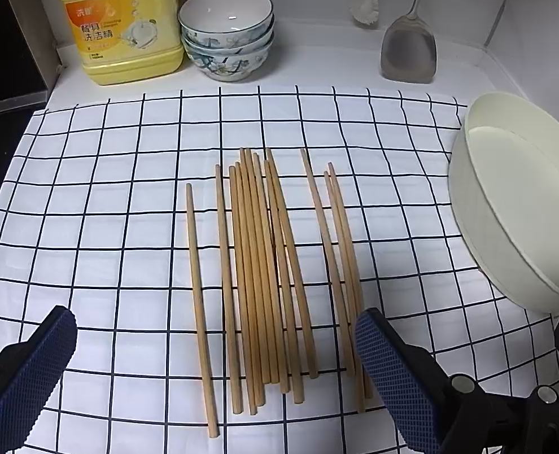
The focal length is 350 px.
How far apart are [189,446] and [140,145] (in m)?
0.31

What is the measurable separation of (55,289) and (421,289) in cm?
34.5

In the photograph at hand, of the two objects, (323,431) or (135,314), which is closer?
(323,431)

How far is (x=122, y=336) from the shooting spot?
0.26m

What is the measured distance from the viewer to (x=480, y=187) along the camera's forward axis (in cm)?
28.6

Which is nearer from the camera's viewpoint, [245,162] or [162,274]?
[162,274]

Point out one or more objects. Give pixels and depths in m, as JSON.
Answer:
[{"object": "chopsticks", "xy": [262, 281], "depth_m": 0.296}, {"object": "soap bottle", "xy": [121, 16], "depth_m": 0.314}]

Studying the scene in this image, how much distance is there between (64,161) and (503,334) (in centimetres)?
51.8

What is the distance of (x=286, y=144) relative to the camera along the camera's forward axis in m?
0.38

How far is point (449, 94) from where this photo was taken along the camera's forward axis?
18.69 inches

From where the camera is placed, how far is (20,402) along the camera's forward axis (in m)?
0.06

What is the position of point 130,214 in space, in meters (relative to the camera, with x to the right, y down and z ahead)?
(-0.145, -0.011, 0.315)

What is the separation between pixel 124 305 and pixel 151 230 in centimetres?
7.7

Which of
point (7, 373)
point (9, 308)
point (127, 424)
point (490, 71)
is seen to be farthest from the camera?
point (490, 71)

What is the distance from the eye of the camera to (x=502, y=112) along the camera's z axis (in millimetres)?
391

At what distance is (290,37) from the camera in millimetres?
468

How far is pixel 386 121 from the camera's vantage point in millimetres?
408

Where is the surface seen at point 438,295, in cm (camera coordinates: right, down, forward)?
(15.9, 6.7, 31.3)
